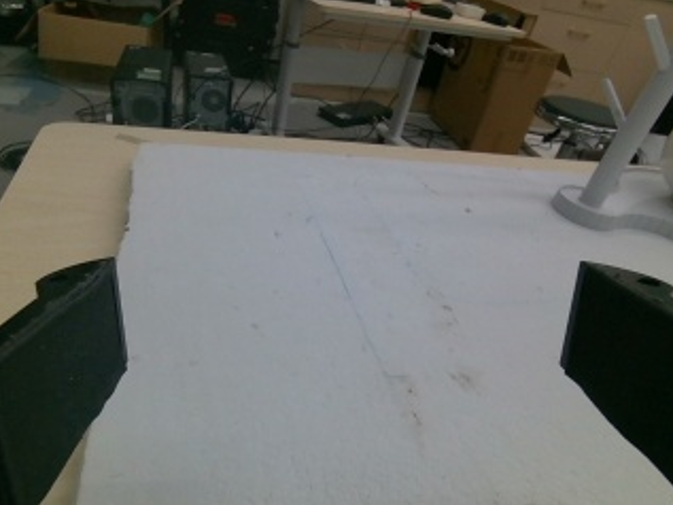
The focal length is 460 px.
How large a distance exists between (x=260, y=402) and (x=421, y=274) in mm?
151

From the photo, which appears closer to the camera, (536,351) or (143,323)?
(143,323)

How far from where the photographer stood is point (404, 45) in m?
2.174

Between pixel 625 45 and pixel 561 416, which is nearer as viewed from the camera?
pixel 561 416

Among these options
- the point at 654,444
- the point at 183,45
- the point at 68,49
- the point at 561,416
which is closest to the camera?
the point at 654,444

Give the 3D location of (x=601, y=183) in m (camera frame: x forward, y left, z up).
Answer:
(0.428, -0.234, 0.061)

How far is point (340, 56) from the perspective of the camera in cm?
213.1

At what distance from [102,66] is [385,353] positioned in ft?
8.151

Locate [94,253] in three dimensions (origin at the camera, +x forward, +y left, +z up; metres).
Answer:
(0.276, 0.152, -0.001)

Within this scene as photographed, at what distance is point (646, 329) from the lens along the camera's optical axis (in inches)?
3.19

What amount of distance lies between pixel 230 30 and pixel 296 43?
0.836 meters

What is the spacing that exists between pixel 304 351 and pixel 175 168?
201 mm

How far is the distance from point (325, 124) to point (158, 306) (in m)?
2.046

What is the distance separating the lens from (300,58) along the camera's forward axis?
6.872 feet

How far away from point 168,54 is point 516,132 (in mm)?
1629

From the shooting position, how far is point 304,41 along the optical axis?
6.785ft

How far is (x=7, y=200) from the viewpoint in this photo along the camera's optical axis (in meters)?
0.300

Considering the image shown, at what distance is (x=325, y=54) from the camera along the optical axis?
211.4cm

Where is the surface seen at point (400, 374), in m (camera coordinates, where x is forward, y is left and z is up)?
(0.235, -0.031, -0.061)

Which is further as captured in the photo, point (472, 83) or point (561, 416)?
point (472, 83)

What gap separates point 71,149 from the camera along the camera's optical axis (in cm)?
37.7

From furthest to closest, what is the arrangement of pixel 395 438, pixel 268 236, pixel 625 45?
1. pixel 625 45
2. pixel 268 236
3. pixel 395 438

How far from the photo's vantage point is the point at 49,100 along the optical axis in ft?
6.361
